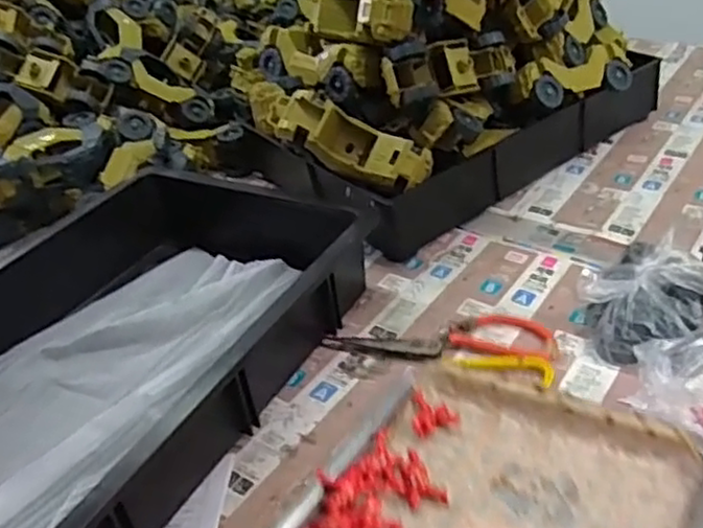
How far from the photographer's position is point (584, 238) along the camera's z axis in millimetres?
744

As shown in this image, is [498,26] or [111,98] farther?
[111,98]

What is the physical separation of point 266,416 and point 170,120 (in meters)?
0.570

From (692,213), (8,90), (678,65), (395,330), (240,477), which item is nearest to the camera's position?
(240,477)

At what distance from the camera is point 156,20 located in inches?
43.61

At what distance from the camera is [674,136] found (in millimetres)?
884

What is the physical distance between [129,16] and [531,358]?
0.818 metres

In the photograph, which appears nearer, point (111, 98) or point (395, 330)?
point (395, 330)

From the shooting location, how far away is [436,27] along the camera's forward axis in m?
0.770

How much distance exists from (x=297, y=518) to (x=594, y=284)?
308 millimetres

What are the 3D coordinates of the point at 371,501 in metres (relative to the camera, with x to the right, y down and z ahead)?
(0.015, 0.166, 0.515)

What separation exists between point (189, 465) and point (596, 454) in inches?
11.70

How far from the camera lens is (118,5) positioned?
1094 mm

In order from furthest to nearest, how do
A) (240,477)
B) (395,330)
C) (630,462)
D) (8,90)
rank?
(8,90)
(395,330)
(240,477)
(630,462)

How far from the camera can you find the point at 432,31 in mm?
776

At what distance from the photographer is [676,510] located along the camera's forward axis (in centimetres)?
46.6

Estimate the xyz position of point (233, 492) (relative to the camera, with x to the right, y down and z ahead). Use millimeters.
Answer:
(-87, 171, 560)

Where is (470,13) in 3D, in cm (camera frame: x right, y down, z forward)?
(12.7, -26.8, 74.9)

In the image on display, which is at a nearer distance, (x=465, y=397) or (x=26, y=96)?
(x=465, y=397)

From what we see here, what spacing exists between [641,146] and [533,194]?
176 mm

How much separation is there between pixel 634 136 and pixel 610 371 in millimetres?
429

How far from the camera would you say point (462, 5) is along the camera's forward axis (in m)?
0.746

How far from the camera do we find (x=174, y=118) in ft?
3.409
